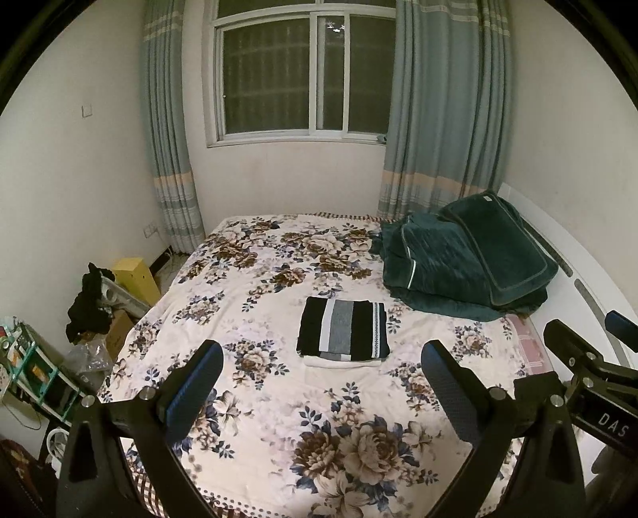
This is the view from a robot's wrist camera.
(1) Where in the image do you see a dark green quilt, and how far from the camera (in mm)?
Solution: <463, 267>, 860 millimetres
(2) Does the bed at <279, 418> fall at a range of less than 400 millimetres from the camera? True or false?
Solution: false
